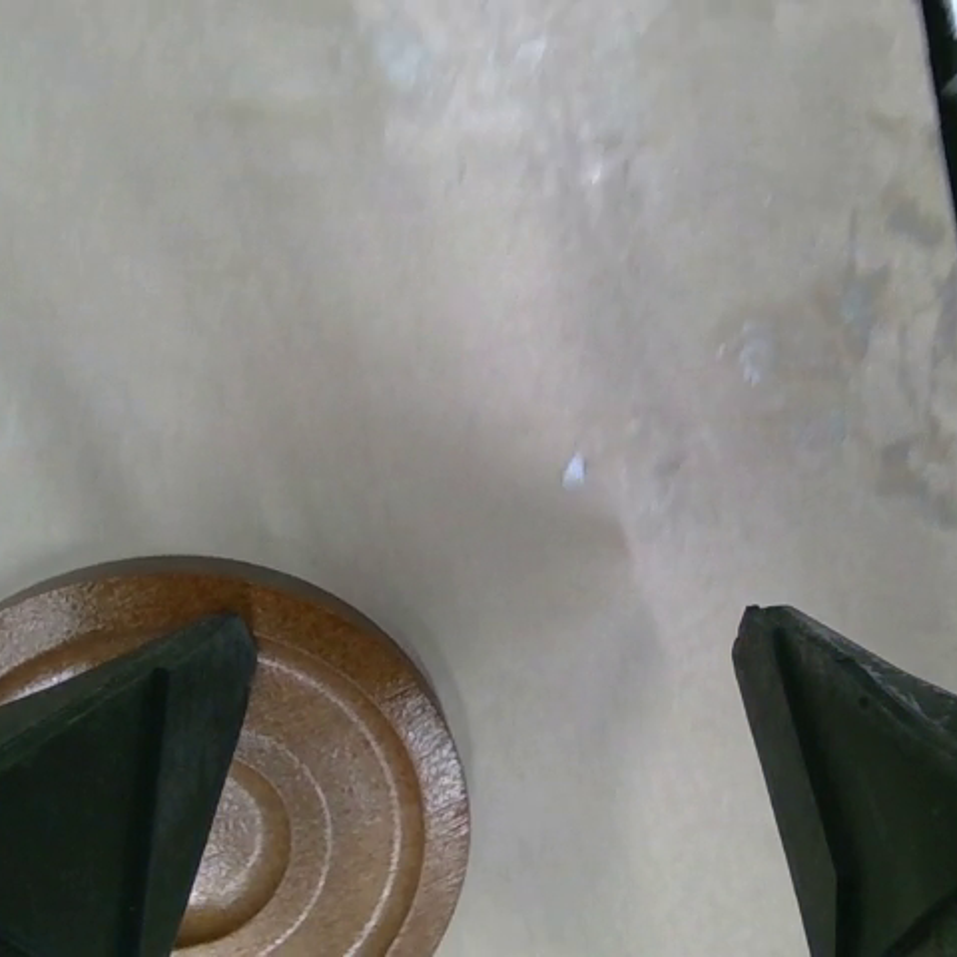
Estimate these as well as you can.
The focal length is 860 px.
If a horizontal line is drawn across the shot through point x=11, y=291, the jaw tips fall below it.
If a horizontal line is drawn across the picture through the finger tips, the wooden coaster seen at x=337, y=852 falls below it.
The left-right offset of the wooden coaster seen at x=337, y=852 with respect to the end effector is 3.1 cm left.
